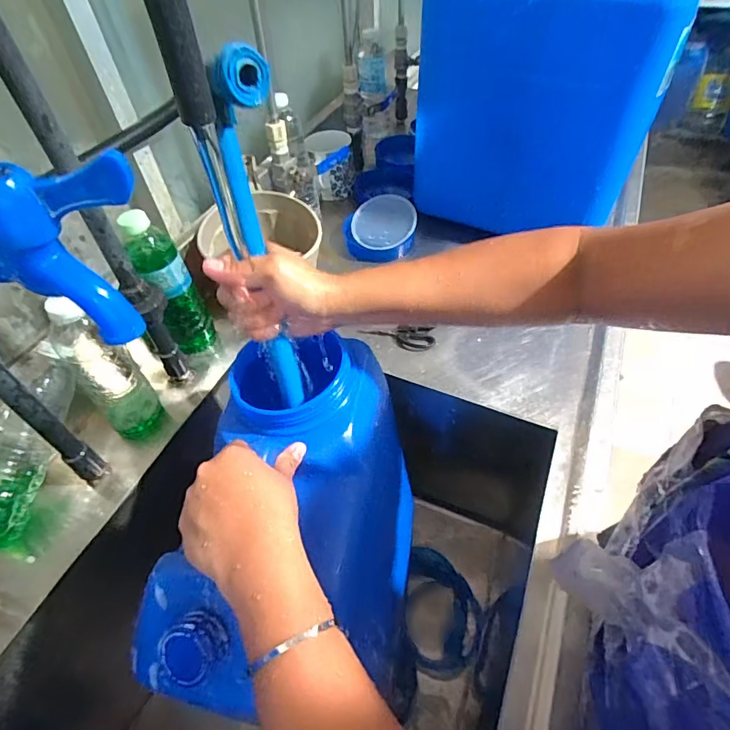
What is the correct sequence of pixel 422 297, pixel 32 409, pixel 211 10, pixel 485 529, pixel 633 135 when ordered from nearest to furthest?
pixel 422 297 < pixel 32 409 < pixel 633 135 < pixel 485 529 < pixel 211 10

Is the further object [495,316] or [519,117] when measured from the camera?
[519,117]

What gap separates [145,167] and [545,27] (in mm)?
555

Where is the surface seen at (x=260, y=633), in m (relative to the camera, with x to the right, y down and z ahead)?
(-0.057, 0.146, 0.263)

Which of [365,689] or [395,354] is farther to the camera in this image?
[395,354]

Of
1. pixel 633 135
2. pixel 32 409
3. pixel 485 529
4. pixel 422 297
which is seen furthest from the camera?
pixel 485 529

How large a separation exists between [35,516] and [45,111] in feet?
1.350

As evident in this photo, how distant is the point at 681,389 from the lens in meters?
0.561

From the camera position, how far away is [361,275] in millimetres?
392

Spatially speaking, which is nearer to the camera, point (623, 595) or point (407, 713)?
point (623, 595)

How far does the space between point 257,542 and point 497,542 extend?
626 mm

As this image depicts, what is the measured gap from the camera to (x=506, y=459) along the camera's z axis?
78.3cm

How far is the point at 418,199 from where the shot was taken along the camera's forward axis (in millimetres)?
951

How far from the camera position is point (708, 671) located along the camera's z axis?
0.183 metres

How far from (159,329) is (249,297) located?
0.221 metres

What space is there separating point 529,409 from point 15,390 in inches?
22.51

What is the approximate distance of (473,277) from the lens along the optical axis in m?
0.377

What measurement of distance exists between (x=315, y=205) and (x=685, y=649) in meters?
0.797

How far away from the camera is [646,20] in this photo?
18.76 inches

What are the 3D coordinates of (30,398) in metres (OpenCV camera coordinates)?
(-0.354, 0.034, 0.500)

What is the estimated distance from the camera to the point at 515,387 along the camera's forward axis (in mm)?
593

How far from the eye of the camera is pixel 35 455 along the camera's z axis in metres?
0.514

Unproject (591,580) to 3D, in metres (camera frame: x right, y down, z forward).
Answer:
(0.127, 0.120, 0.263)
